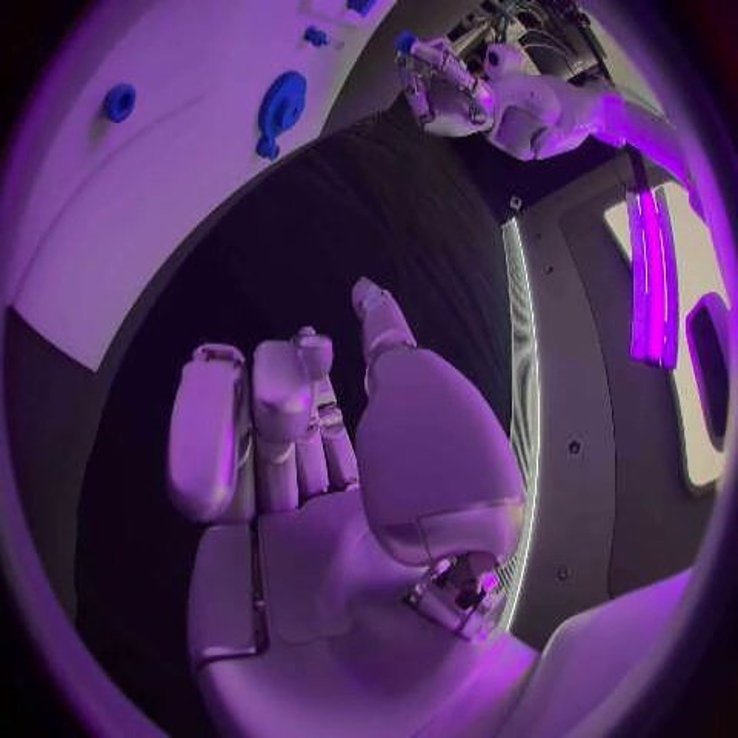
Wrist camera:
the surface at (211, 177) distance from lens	12.4 centimeters
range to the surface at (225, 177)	14.3 centimeters
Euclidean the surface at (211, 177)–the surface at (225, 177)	2.3 centimeters
